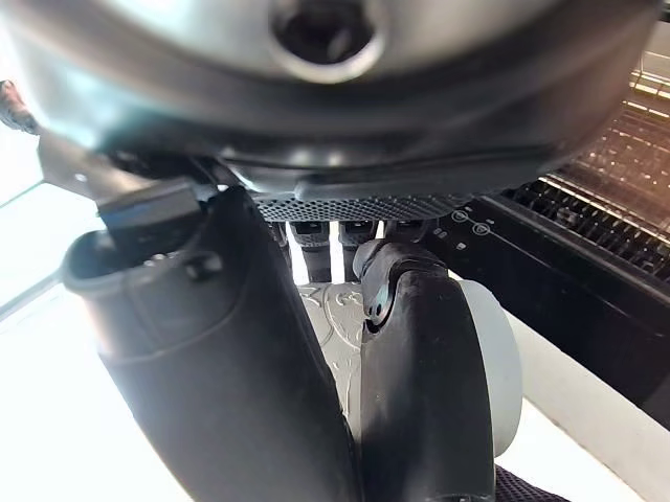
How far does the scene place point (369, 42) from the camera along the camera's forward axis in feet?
0.13

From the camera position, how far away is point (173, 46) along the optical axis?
0.04m

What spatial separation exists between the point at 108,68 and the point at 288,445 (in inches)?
2.68

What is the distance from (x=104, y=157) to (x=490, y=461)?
98 millimetres

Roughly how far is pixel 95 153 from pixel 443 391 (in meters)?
0.09

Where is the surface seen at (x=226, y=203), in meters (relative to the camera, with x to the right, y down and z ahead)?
(-0.019, -0.010, 0.055)

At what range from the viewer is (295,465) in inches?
2.59

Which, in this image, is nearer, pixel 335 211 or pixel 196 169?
pixel 196 169

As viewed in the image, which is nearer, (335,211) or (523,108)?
(523,108)

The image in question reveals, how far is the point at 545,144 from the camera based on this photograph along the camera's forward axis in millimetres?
56

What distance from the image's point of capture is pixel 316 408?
0.07 meters

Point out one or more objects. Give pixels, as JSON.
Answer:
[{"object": "cup", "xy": [497, 365]}]

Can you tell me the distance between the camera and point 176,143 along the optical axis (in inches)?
1.86

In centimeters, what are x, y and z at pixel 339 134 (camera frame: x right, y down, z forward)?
(0.1, -2.0, 4.8)

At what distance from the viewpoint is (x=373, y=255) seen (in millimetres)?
117

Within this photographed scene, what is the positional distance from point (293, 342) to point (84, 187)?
0.04m

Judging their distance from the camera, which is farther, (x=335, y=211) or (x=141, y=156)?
(x=335, y=211)

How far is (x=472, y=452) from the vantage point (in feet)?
0.24
